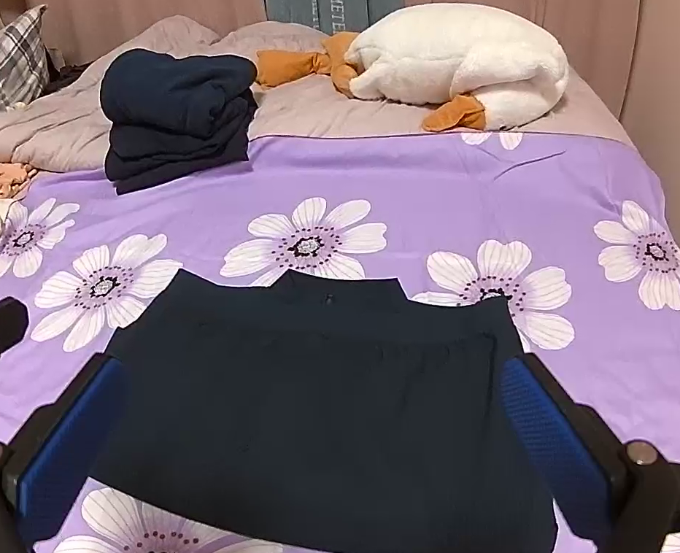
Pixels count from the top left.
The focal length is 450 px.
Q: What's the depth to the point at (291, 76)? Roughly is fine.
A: ~104 cm
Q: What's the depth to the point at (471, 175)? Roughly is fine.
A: ~80 cm
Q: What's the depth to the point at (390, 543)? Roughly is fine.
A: ~37 cm
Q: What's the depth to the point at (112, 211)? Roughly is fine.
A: ~78 cm
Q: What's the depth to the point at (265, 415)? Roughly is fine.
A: ~46 cm
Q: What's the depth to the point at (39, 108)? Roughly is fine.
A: ~97 cm
